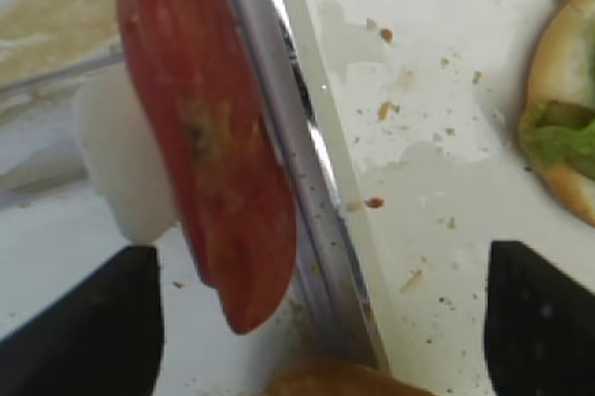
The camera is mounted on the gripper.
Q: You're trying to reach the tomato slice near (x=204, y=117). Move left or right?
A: left
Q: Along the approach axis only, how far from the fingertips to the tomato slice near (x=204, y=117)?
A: 1.1 in
